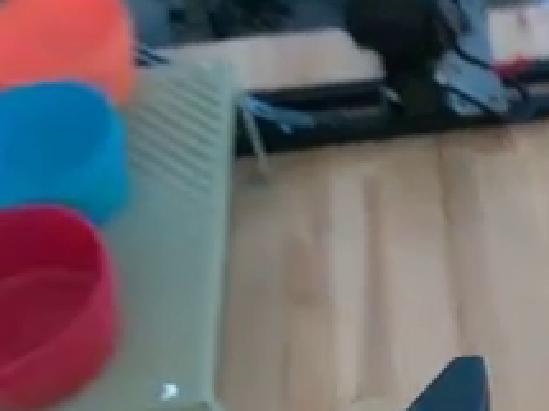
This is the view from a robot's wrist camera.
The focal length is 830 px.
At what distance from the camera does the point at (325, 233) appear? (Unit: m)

It's about 0.734 m away.

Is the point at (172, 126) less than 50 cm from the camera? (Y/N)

N

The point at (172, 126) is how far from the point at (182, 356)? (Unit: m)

Looks like 0.212 m.

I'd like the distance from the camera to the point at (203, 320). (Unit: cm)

Close to 52.0 cm.

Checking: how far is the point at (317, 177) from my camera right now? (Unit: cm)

It's 78.5 cm away.

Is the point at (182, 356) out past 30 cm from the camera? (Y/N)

Y

